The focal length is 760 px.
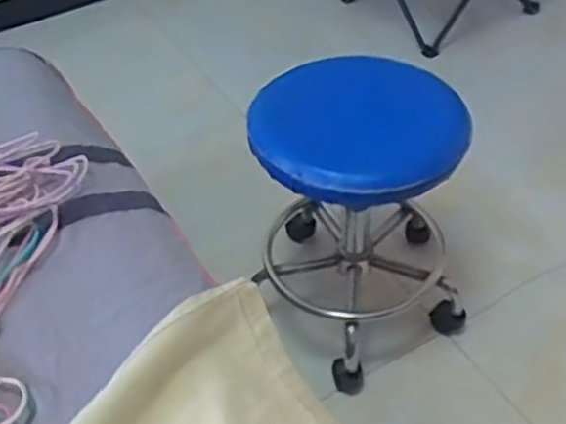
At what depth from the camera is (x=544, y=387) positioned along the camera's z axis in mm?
1253

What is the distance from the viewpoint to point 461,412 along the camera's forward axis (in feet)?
4.124

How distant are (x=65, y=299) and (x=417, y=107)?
1.914 feet

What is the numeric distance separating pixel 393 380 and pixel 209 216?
493 mm

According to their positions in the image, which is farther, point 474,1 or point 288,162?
point 474,1

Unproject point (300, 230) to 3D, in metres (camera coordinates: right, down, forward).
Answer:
(0.035, 0.036, 1.499)

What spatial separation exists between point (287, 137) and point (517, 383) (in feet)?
1.926

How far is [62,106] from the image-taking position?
132.9 cm

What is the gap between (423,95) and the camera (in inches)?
44.59

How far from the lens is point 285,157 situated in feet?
3.417

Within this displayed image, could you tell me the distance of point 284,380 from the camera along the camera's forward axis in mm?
749

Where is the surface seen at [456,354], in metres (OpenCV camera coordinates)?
(0.300, 0.247, 1.307)

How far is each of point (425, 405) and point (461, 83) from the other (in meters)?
1.134

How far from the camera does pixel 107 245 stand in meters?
0.873

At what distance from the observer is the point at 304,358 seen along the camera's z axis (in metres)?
1.363

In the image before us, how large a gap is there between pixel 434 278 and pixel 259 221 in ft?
1.389

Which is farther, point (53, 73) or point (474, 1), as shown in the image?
point (474, 1)

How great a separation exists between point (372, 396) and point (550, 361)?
306mm

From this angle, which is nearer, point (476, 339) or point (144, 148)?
point (476, 339)

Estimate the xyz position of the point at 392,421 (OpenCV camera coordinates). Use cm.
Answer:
(18.3, 35.0, 126.1)

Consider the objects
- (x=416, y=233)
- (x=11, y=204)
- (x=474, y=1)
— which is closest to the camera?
(x=11, y=204)

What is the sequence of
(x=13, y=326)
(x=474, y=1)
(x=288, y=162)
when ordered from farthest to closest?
(x=474, y=1) → (x=288, y=162) → (x=13, y=326)

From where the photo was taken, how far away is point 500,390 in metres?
1.266
